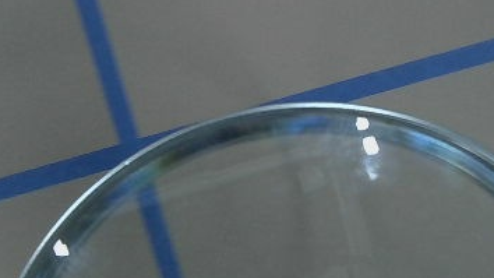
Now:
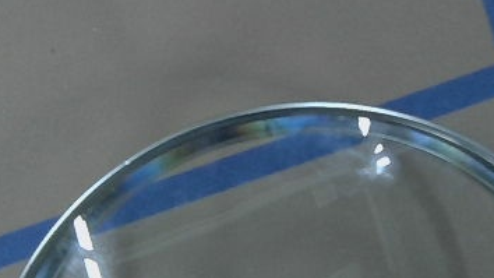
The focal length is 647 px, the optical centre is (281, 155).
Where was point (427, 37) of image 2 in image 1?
[40, 131]
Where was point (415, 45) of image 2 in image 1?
[32, 136]
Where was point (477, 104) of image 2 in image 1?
[74, 179]
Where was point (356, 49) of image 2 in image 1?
out of view
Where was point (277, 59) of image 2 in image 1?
out of view
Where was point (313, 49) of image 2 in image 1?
out of view
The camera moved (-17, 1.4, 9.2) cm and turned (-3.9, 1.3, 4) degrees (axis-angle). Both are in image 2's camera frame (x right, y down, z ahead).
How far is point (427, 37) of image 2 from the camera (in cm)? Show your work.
Match in image 1: (40, 131)
Lens distortion: small
Without the rotation = (40, 131) rotated by (3.9, -1.3, -4) degrees = (19, 104)
Disparity in x = 19 - 427 = -408 px
Pixels from centre = 19 - 281 = -262 px
Depth = (focal length * move right - pixels from centre * move ahead) / disparity = (647 * (-17) - (-262) * 9.2) / (-408) = (-10999 - (-2410.4)) / (-408) = -8588.6 / (-408) = 21.1 cm
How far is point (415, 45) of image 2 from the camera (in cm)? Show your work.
Match in image 1: (32, 136)
Lens distortion: small
Without the rotation = (32, 136) rotated by (3.9, -1.3, -4) degrees = (12, 110)
Disparity in x = 12 - 415 = -403 px
Pixels from centre = 12 - 281 = -269 px
Depth = (focal length * move right - pixels from centre * move ahead) / disparity = (647 * (-17) - (-269) * 9.2) / (-403) = (-10999 - (-2474.8)) / (-403) = -8524.2 / (-403) = 21.2 cm
